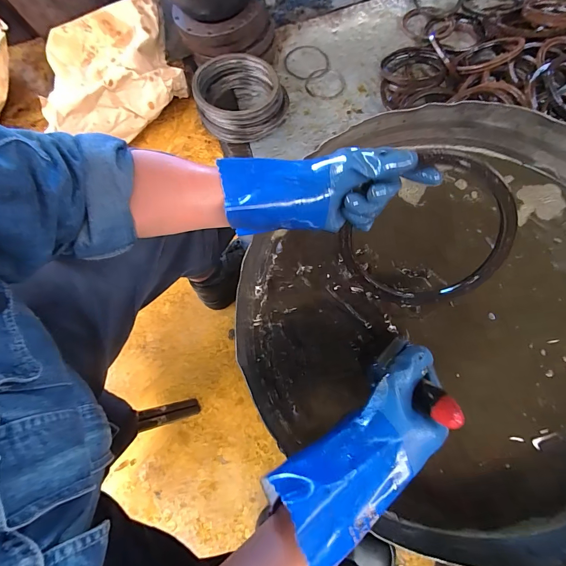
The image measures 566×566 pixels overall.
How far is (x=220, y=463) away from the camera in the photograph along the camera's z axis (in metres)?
0.720

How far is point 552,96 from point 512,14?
398 millimetres

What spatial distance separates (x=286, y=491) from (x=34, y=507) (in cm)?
15.4

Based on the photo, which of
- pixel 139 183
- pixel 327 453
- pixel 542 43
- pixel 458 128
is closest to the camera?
pixel 327 453

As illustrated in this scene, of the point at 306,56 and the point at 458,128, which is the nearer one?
the point at 458,128

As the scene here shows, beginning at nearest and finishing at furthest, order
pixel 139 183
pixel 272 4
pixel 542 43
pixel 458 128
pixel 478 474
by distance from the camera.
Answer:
pixel 139 183
pixel 478 474
pixel 458 128
pixel 542 43
pixel 272 4

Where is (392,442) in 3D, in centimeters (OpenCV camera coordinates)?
(9.5, 13.5, 28.5)

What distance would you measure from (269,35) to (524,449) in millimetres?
1058

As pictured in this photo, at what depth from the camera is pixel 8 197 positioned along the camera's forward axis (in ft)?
0.790

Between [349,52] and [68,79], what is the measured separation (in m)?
0.750

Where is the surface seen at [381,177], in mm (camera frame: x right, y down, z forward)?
(99, -105, 320)

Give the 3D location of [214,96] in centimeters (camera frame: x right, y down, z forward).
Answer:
(-18.2, -51.2, 90.9)

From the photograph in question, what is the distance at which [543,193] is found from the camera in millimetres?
498

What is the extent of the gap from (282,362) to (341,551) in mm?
229

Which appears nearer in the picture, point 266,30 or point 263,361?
point 263,361

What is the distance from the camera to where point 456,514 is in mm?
394

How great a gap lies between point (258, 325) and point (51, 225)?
272 mm

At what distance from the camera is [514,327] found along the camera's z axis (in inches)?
17.61

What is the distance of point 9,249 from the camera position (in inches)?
10.14

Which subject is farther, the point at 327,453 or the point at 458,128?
the point at 458,128

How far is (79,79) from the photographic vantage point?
31.60 inches

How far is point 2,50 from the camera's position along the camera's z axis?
35.02 inches

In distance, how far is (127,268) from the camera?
398mm
